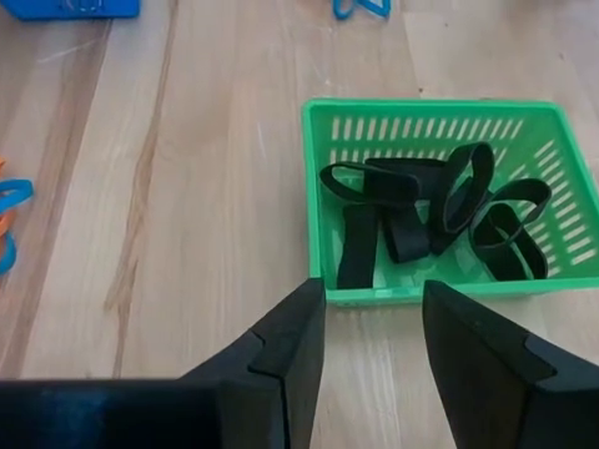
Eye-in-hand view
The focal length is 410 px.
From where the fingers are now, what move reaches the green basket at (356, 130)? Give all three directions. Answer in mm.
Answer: left 1 millimetre / up 25 millimetres / forward 145 millimetres
